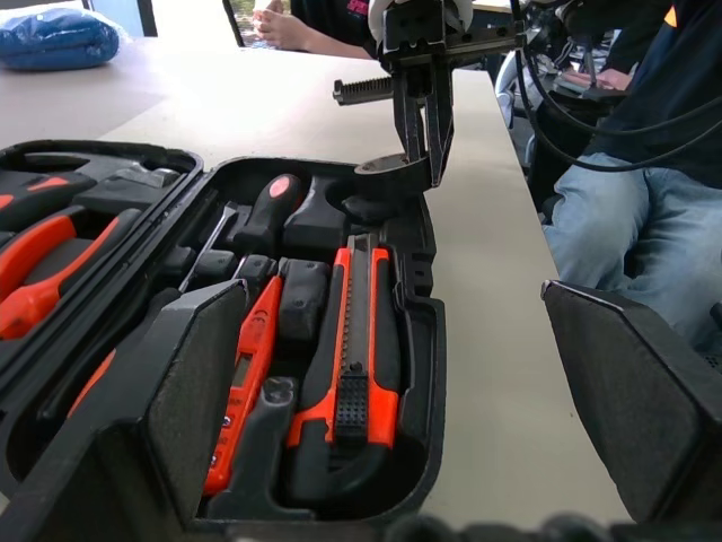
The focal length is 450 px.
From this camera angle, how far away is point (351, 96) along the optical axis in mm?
311

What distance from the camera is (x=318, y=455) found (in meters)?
0.139

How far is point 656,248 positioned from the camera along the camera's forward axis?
0.843 metres

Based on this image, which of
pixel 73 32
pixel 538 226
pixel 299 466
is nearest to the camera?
pixel 299 466

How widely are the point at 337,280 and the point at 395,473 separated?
96 millimetres

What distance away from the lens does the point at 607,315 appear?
0.079m

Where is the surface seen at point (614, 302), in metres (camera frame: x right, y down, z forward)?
(0.045, 0.005, 0.079)

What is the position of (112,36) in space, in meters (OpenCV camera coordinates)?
(-0.342, -0.326, 0.603)

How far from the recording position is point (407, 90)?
25.6cm

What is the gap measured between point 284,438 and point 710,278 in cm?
86.2

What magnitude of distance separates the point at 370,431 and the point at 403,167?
163 mm

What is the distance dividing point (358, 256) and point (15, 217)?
0.616 ft

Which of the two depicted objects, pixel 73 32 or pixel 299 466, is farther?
pixel 73 32

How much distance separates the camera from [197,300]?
0.265 feet

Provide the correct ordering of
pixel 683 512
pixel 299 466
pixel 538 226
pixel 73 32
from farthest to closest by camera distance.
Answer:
1. pixel 73 32
2. pixel 538 226
3. pixel 299 466
4. pixel 683 512

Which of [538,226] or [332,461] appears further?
[538,226]

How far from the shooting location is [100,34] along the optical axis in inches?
23.27

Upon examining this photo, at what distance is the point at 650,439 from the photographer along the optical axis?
6.6cm

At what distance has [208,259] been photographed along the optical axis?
0.738 feet

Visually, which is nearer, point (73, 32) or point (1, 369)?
point (1, 369)

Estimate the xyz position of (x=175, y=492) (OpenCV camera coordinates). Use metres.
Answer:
(-0.027, 0.032, 0.065)

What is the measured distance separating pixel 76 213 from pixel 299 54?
65.9 centimetres

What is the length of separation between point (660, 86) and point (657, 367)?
0.937m
